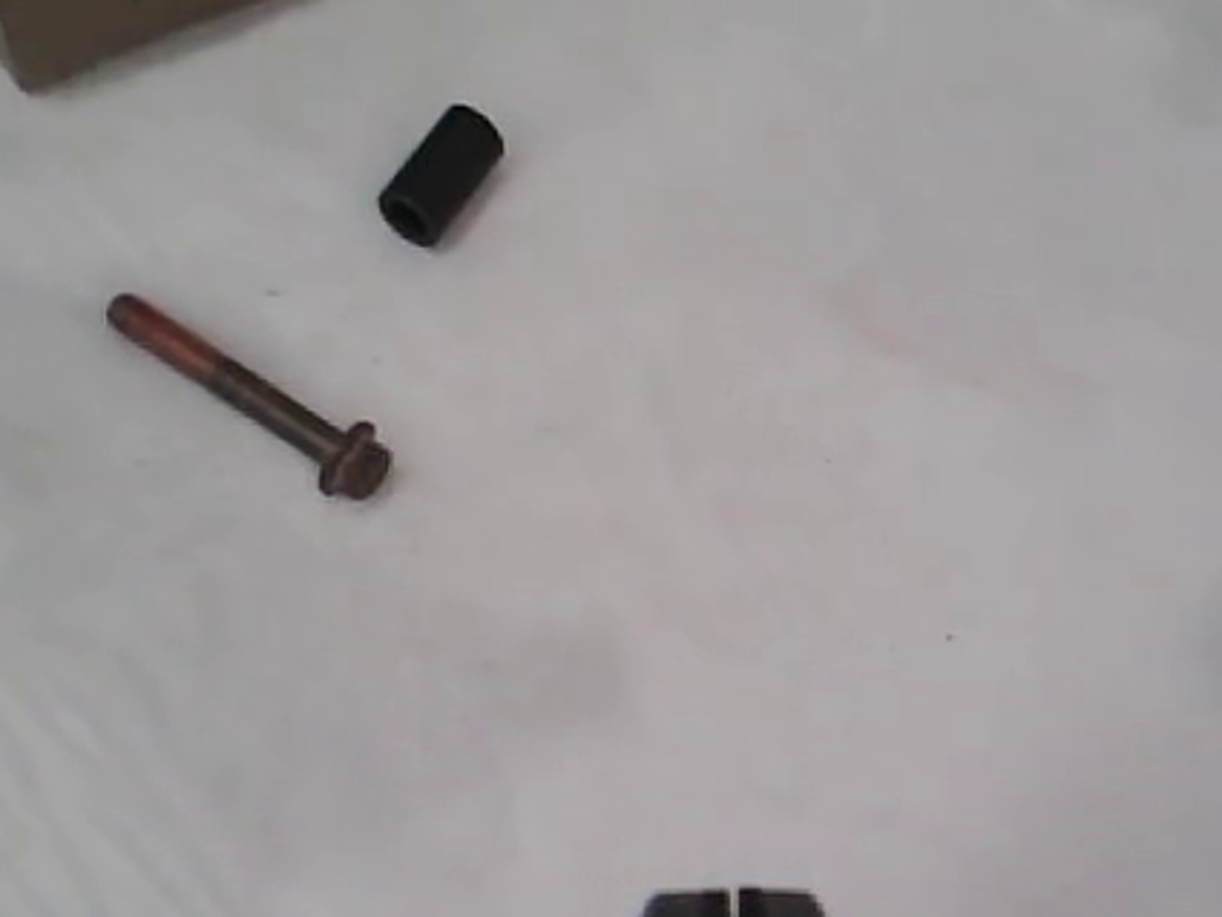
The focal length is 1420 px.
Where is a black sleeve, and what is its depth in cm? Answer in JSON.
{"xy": [441, 176], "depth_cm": 37.0}
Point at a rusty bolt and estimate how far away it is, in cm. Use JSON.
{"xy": [248, 395], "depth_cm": 34.5}
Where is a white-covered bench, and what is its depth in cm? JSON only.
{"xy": [1033, 510], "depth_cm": 40.8}
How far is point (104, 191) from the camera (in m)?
0.361
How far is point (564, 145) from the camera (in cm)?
40.3
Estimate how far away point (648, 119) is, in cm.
41.2
